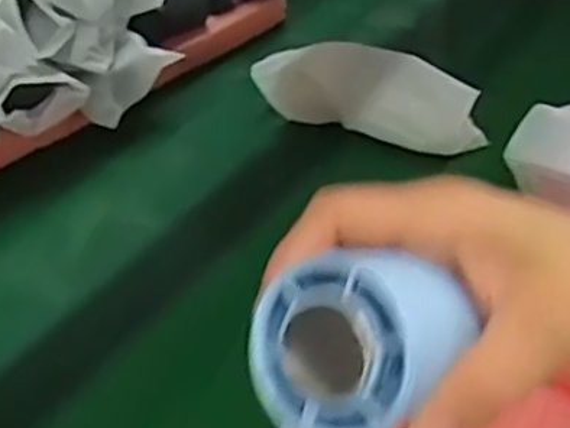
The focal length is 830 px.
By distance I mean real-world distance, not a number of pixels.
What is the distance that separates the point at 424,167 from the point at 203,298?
0.706 feet

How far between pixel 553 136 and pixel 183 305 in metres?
0.311

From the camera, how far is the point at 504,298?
252 millimetres

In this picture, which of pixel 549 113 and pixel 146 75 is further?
pixel 146 75

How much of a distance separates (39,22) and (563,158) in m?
0.419

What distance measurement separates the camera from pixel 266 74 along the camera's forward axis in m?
0.715

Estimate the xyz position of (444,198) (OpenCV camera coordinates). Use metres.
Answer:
(0.052, -0.005, 0.271)

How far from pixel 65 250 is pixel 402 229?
590 mm

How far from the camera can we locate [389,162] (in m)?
0.708

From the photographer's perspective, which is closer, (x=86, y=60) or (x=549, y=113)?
(x=549, y=113)

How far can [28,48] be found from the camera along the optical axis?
0.637m

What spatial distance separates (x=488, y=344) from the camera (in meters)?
0.246

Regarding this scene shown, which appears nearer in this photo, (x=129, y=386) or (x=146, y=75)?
(x=129, y=386)

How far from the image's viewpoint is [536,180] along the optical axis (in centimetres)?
57.8

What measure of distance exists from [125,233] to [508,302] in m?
0.637

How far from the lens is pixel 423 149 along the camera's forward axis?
0.694m

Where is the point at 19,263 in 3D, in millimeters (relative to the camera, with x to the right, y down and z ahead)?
(-243, 45, 766)

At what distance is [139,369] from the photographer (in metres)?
0.639

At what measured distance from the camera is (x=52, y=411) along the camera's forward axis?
60.0 centimetres

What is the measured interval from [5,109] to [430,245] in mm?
469

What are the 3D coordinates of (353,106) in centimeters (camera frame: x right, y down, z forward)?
(5.7, -9.0, 69.0)
